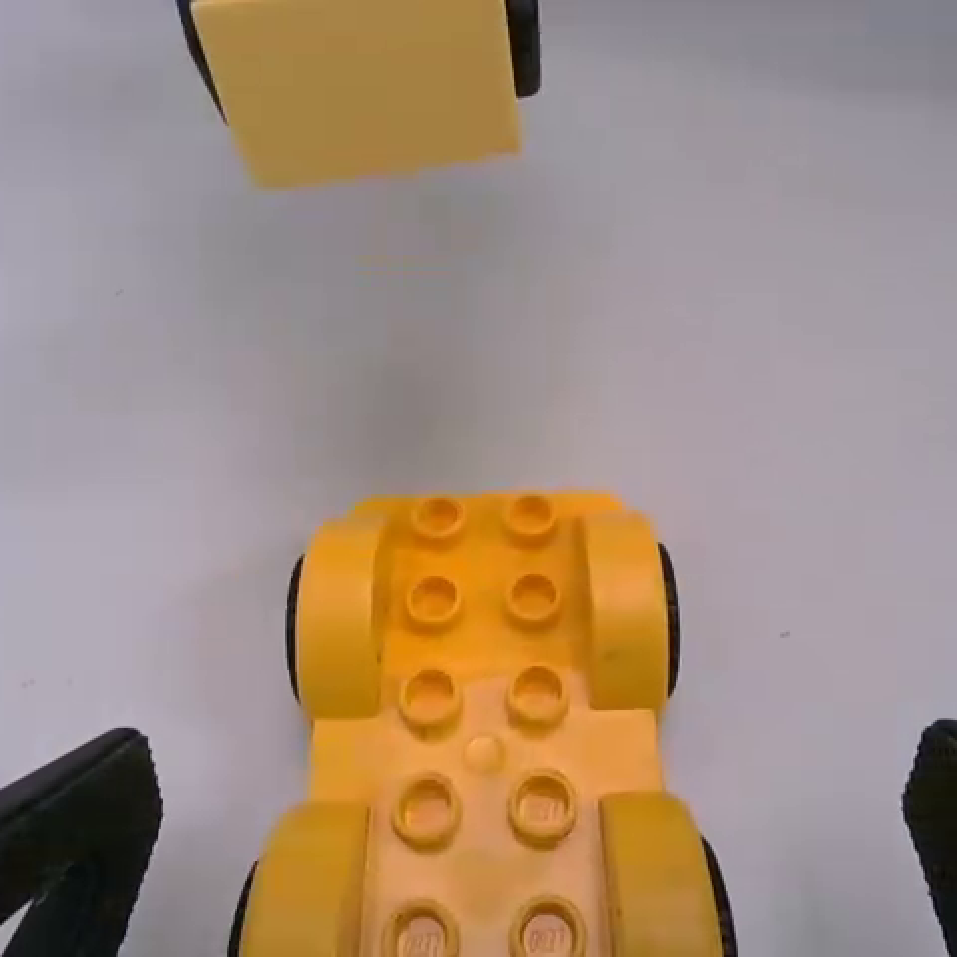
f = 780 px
The gripper's vertical error to the curved yellow block at <662, 916>, expressed in its own frame, is 13 millimetres down.
Compared with the fingertips, the yellow plastic block at <335, 88> sits off to the side by 22 millimetres to the left.
In the pointing direction, the distance still to close between the jaws and the yellow plastic block at <335, 88> is 24 millimetres.
